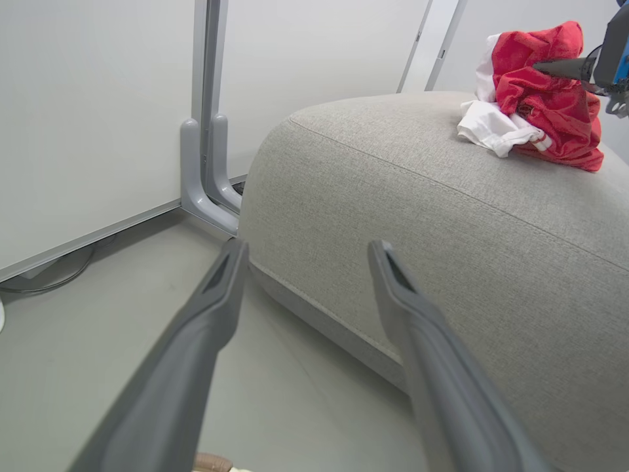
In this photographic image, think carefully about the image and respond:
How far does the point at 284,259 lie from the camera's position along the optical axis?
1.469ft

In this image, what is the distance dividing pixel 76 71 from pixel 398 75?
1268 mm

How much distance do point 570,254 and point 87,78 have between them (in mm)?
591

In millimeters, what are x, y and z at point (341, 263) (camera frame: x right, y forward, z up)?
(32, 392, -34)

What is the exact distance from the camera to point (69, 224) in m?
0.486

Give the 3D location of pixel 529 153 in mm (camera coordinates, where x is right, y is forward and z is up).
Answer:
(259, 374, 99)

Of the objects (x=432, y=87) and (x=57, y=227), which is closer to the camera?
(x=57, y=227)

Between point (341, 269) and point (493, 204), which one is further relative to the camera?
point (341, 269)

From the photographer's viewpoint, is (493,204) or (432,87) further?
(432,87)

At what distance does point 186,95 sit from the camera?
0.556m

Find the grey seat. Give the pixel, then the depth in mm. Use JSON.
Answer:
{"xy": [424, 230], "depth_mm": 325}

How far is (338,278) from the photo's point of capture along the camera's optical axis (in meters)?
0.404

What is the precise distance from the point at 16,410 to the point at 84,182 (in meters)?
0.309

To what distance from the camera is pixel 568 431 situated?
0.303m

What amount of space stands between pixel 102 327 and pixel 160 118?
0.349m

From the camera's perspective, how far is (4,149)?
37.0 centimetres

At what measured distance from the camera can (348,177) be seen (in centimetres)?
36.1

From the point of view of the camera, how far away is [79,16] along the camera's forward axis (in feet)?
1.205
